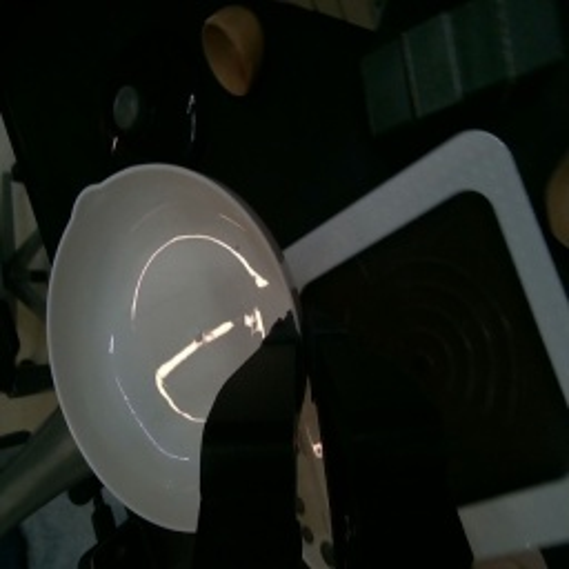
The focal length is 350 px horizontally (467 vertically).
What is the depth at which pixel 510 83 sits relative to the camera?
0.168m

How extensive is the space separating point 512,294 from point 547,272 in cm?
1.6

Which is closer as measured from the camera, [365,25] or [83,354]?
[83,354]

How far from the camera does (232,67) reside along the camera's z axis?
25.3cm

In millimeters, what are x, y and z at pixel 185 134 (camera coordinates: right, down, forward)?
(-78, -86, 271)

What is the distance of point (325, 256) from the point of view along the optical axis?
0.209m

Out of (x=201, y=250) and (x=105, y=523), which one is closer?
(x=201, y=250)

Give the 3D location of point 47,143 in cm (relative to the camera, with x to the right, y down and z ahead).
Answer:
(-24.1, -10.6, 35.0)

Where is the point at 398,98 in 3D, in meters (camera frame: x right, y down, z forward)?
(0.061, -0.074, 0.187)

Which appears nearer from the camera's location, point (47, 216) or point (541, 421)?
point (541, 421)

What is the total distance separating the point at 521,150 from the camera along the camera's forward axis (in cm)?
18.5

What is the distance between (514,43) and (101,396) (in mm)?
231

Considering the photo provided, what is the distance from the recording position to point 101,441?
0.511ft

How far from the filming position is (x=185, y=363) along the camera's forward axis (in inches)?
6.37

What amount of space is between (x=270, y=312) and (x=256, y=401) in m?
0.066

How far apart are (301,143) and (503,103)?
118 millimetres

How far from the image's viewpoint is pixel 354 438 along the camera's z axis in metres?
0.073

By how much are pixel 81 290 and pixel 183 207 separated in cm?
5.6

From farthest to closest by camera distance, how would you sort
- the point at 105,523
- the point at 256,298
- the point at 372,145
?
the point at 105,523
the point at 372,145
the point at 256,298

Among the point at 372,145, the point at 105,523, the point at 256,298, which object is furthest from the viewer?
the point at 105,523

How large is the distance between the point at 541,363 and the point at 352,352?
0.123 m

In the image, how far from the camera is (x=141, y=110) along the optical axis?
28.4 cm

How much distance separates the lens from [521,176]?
184 mm
